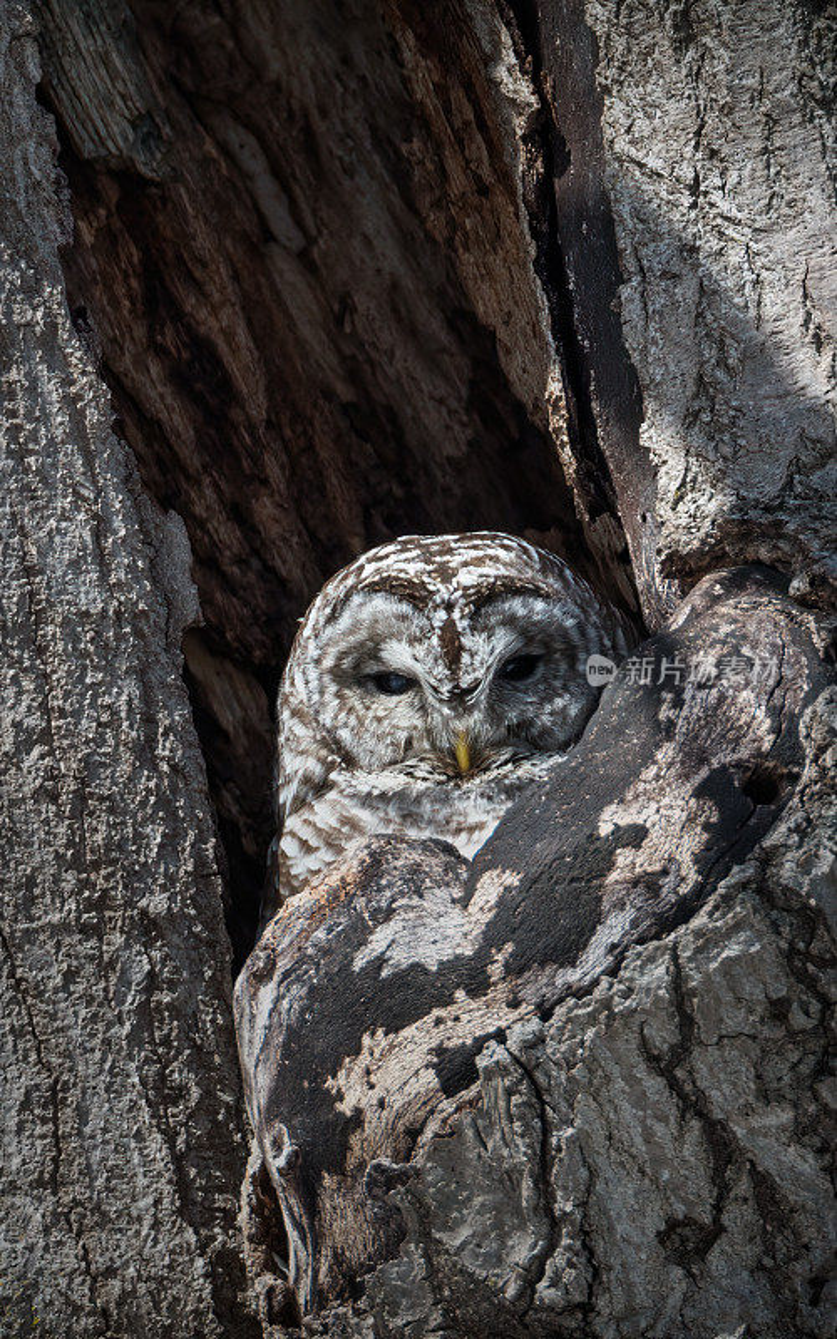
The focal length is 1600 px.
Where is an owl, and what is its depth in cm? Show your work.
Position in the image: (429, 693)
Opposite edges: (265, 908), (563, 563)
Span in pixels = sqrt((563 - 265)^2 + (908 - 563)^2) = 456 px
Actual span ≈ 17.0 cm
Depth = focal length * actual span / span in pixels = 1600 * 17.0 / 456 = 59.6 cm
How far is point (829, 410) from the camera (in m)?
0.507
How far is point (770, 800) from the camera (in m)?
0.446
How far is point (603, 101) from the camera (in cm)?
53.0
